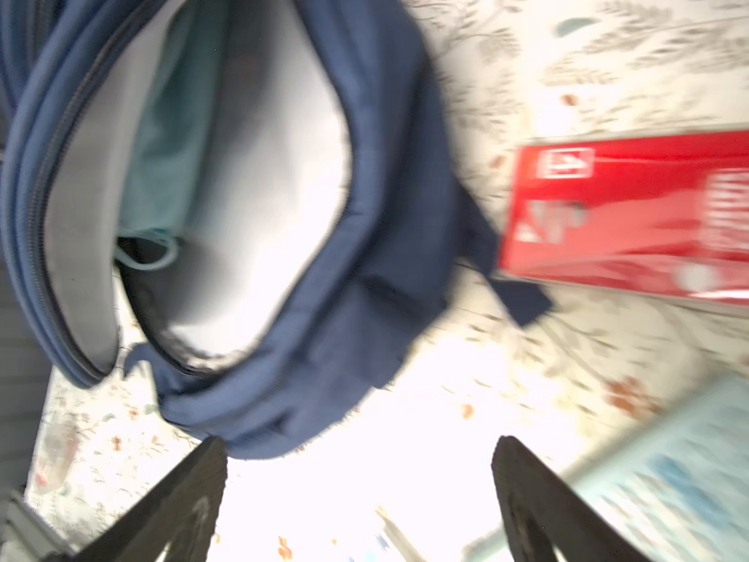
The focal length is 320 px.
**Is the claw hovering to the left of the red packet seen at <667, 214>? True or false?**
True

**Could the fingertips reach the calculator seen at <707, 476> only by traveling more than 9 cm in a straight line? True or false?**
True

**In the photo, compared with the red packet seen at <667, 214>, is the calculator seen at <707, 476> down or up?**
Down

